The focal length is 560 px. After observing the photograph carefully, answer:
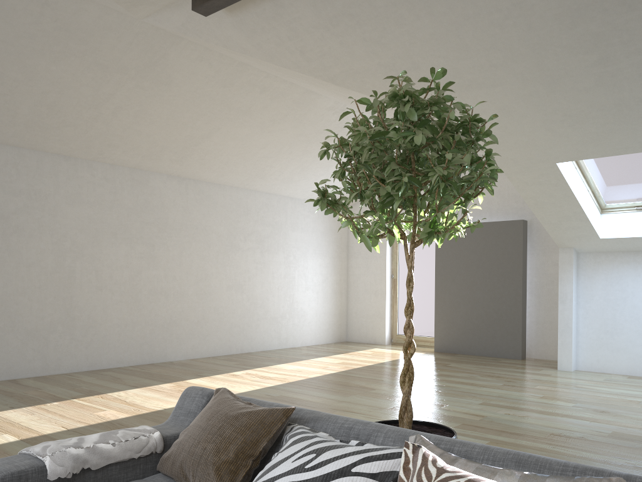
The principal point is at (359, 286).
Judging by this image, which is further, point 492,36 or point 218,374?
point 218,374

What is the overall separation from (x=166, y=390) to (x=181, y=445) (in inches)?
168

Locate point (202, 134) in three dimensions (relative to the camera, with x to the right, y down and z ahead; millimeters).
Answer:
(-2117, -2051, 7488)

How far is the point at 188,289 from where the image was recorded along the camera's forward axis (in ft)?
28.0

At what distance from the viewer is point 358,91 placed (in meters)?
5.58

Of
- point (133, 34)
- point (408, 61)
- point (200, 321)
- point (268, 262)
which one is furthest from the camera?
point (268, 262)

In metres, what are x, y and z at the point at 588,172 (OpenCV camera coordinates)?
(2.72, -1.36, 6.61)

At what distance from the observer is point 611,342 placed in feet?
24.8

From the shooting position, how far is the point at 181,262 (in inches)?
332

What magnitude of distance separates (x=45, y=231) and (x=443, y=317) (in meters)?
6.21

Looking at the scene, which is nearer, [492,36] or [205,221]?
[492,36]

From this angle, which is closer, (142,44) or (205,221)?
(142,44)

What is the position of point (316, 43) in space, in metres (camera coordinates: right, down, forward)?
(-0.39, -2.22, 5.07)

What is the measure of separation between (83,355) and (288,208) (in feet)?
14.3

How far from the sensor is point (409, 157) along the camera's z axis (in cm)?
221

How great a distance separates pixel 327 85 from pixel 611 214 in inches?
158

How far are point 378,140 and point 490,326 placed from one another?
7.65m

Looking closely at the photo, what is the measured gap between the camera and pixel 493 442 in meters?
4.15

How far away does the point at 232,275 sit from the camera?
9183mm

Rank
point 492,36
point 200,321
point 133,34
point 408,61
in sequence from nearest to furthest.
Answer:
1. point 492,36
2. point 408,61
3. point 133,34
4. point 200,321

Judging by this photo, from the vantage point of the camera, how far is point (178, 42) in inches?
227

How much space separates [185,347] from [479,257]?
16.3 feet

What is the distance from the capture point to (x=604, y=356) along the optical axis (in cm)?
762
